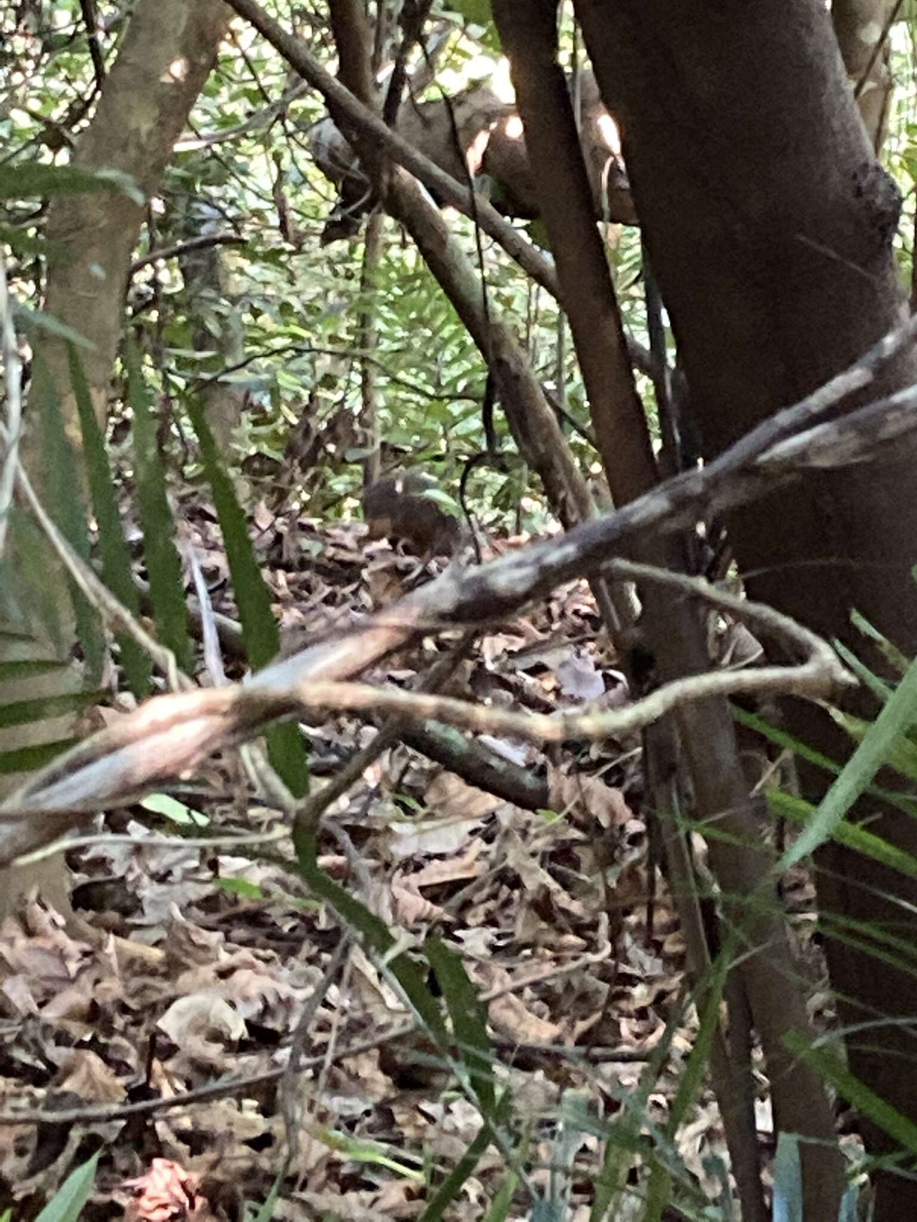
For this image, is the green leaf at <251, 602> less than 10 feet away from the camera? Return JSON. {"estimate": true}
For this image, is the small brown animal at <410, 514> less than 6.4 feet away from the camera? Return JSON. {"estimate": false}
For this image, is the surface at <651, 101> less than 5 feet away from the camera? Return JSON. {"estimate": false}
